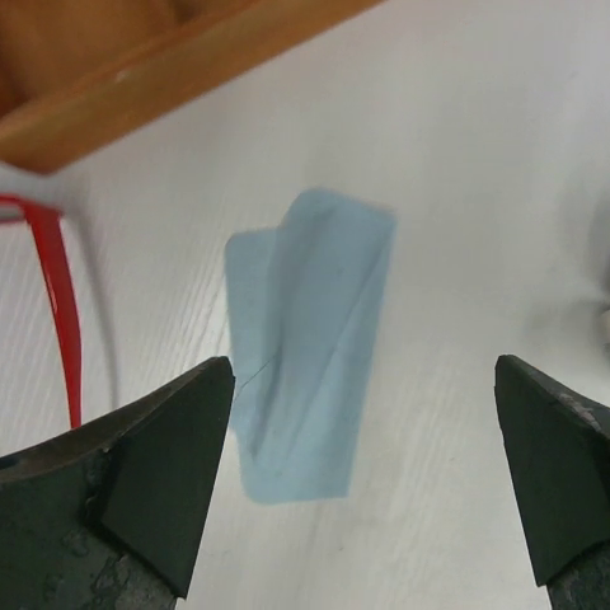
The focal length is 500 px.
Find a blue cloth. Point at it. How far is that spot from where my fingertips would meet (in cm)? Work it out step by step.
Where the fingertips would meet: pixel (360, 368), depth ≈ 14.9 cm
Blue cloth: pixel (305, 280), depth ≈ 24.1 cm
Ahead = object depth − fingertip depth = 24.1 − 14.9 = 9.2 cm
Right of the fingertips ≈ -2.8 cm
Down from the fingertips ≈ -3.1 cm
Straight-line distance = √(ahead² + right² + down²) = √(9.2² + (-2.8)² + (-3.1)²) = 10.1 cm
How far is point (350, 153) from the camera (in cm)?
24.0
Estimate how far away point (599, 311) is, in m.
0.259
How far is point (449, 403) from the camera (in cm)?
25.3
